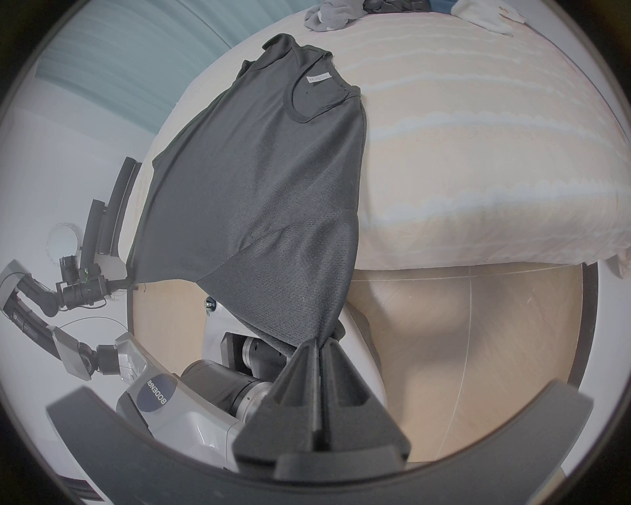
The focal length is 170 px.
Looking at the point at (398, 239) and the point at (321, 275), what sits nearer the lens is the point at (321, 275).
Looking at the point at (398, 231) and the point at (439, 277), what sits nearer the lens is the point at (398, 231).
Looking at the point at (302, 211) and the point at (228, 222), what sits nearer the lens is the point at (302, 211).
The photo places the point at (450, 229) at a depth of 12cm.
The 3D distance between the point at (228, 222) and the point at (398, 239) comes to 18cm.
